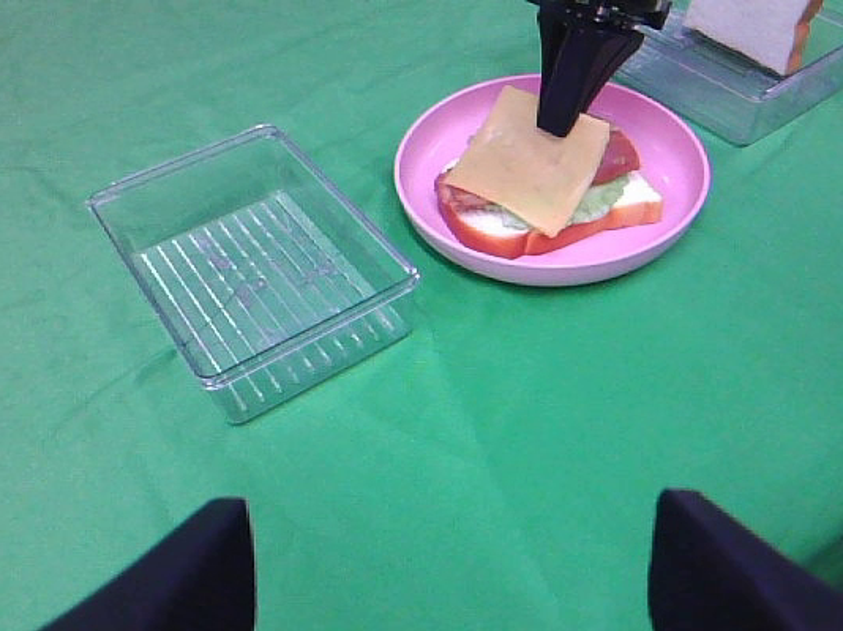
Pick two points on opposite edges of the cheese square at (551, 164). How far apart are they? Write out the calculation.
Physical size ≈ 8.4 cm
Edges: (481, 128), (590, 185)
Apparent size = √((590 - 481)² + (185 - 128)²) = 123 px
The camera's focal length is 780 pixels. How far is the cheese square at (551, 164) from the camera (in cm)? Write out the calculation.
Distance from the camera = focal length × physical size / apparent size = 780 × 8.4 / 123 = 53.3 cm
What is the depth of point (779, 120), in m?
0.585
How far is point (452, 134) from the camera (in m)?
0.578
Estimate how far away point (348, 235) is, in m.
0.500
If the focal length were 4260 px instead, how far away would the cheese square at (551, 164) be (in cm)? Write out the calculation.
Distance from the camera = focal length × physical size / apparent size = 4260 × 8.4 / 123 = 290.9 cm
